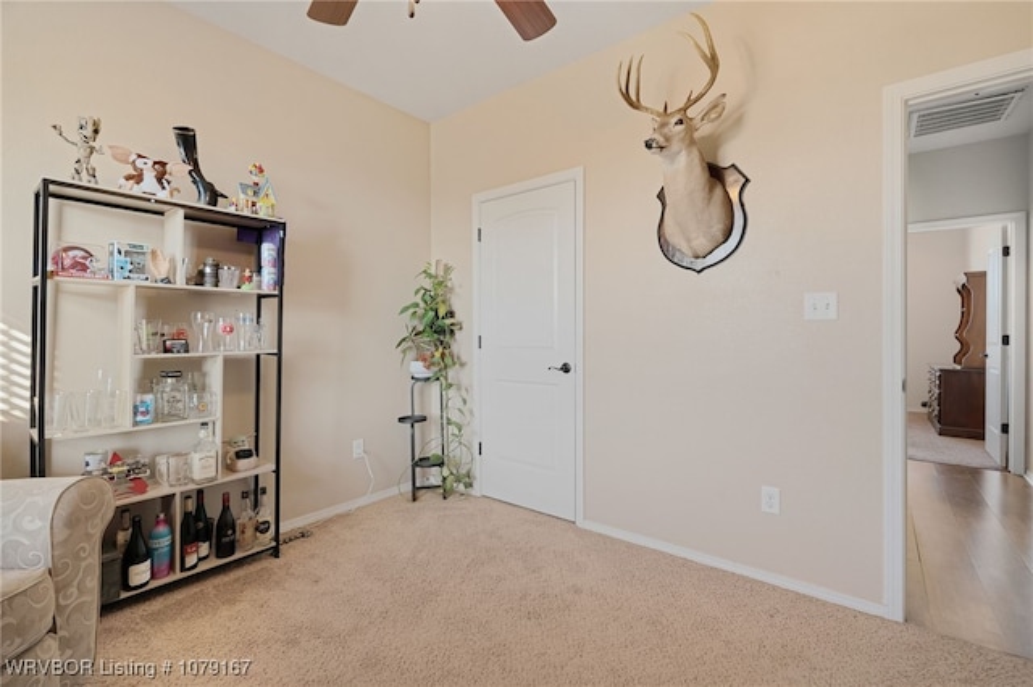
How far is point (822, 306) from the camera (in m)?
2.03
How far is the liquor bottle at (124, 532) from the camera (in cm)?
200.8
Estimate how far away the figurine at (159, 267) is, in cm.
205.1
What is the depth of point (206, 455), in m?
2.14
